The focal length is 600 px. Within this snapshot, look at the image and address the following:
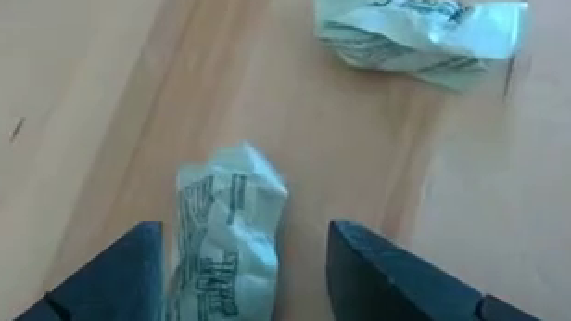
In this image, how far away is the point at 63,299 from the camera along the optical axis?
0.232ft

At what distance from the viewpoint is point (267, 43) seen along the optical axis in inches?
5.24

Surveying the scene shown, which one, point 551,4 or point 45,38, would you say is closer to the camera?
point 551,4

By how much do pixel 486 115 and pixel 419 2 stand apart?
24mm

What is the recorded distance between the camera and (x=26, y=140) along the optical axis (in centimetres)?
13.6

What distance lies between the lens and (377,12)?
116mm

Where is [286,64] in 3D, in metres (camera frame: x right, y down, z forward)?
(0.000, -0.021, 0.130)

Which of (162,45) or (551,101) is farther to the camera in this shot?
(162,45)

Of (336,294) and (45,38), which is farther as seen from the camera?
(45,38)

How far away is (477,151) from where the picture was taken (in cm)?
11.2

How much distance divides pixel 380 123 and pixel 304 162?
0.053 feet

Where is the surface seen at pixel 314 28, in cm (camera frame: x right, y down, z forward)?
(0.6, -2.8, 13.2)

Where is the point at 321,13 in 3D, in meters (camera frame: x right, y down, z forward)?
(0.007, -0.029, 0.122)

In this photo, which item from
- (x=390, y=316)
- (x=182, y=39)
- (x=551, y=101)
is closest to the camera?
(x=390, y=316)

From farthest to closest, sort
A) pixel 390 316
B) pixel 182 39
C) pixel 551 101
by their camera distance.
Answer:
pixel 182 39 → pixel 551 101 → pixel 390 316

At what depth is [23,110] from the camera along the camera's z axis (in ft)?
0.461

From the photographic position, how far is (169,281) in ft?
0.361

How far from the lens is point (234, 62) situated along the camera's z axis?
0.133 metres

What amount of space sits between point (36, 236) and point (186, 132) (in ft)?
0.128

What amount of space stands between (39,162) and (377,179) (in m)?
0.075

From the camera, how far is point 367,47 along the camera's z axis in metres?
0.121

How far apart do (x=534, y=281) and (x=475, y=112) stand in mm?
32

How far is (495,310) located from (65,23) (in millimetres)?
123
